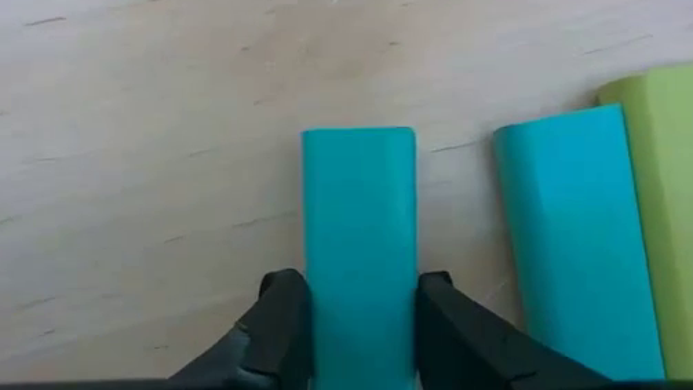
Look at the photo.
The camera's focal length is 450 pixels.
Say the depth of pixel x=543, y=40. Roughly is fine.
Around 10 centimetres.
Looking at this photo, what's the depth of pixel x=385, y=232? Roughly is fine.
I'd say 9 centimetres.
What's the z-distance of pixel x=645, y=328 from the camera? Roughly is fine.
Approximately 9 centimetres.
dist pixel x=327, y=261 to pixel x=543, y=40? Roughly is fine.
~7 centimetres
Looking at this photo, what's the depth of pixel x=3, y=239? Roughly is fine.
Estimated at 11 centimetres.
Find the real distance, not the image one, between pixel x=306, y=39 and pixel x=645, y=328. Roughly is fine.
Just about 9 centimetres.
